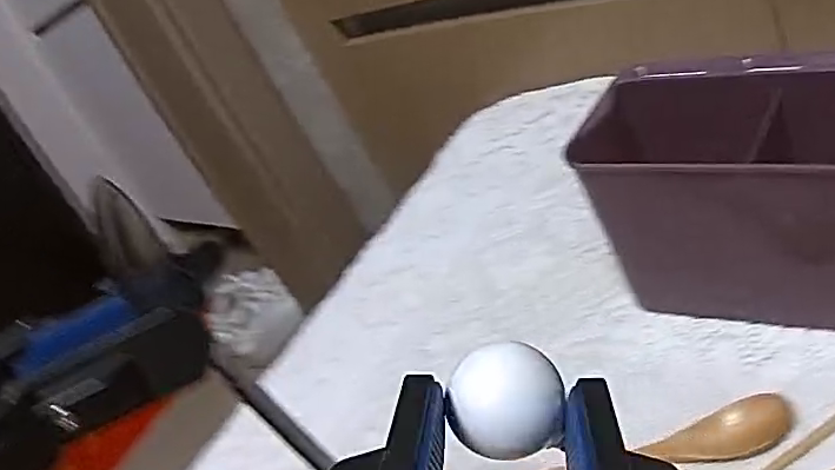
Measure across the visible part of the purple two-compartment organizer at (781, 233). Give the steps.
Real size ≈ 13.6 cm
Edge pixels: (753, 322), (769, 56)
Size in the image = √((769 − 753)² + (322 − 56)²) = 266 px
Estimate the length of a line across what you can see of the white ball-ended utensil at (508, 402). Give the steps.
Real size ≈ 2.0 cm
Edge pixels: (502, 343), (514, 461)
Size in the image = √((514 − 502)² + (461 − 343)²) = 119 px
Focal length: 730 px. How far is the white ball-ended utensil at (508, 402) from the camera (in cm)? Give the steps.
Distance from the camera = focal length × real size ÷ size in the image = 730 × 2.0 ÷ 119 = 12.3 cm
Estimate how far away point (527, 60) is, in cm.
62.1
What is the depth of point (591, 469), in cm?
9.3
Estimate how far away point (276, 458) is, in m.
0.426
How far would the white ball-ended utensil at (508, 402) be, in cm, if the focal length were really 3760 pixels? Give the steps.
Distance from the camera = focal length × real size ÷ size in the image = 3760 × 2.0 ÷ 119 = 63.2 cm
